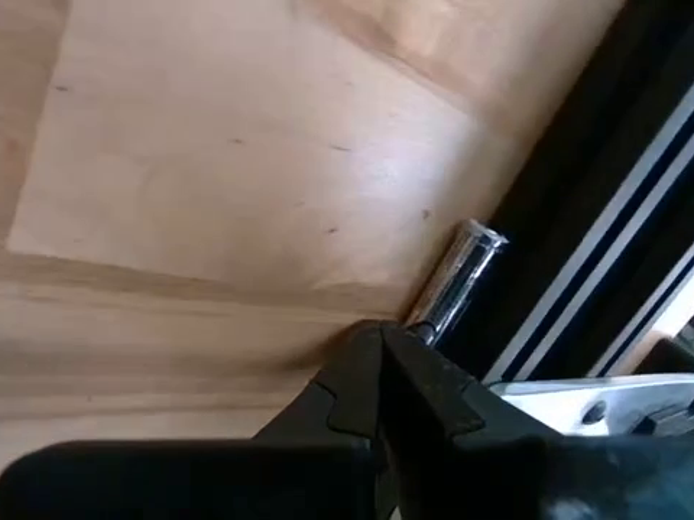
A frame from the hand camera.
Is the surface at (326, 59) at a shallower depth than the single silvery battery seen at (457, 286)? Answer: yes
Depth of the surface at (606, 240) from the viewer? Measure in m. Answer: about 0.115 m
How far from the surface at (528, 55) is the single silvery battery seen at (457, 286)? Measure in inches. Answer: about 2.0 in
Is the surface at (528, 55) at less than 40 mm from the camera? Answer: no
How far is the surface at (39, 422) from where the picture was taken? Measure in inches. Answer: about 3.0 in
